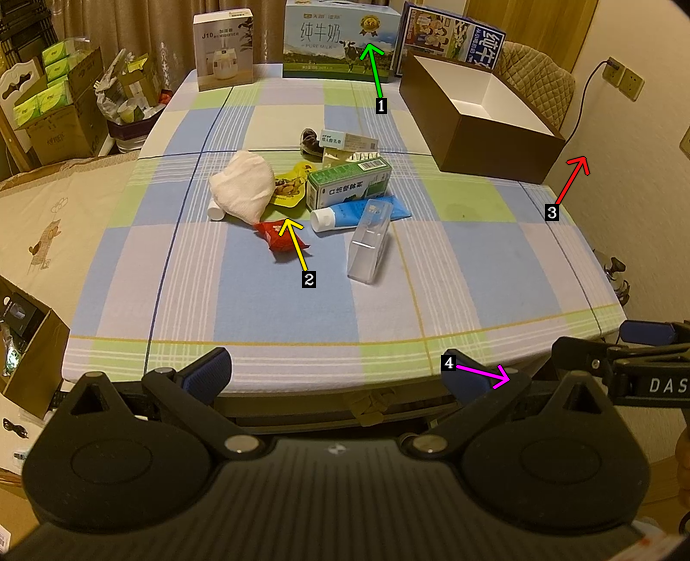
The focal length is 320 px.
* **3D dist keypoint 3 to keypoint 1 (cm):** 83.6
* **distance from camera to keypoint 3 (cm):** 83.9
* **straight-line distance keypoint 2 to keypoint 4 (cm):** 36.0
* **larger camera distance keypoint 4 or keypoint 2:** keypoint 2
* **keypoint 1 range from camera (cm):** 63.4
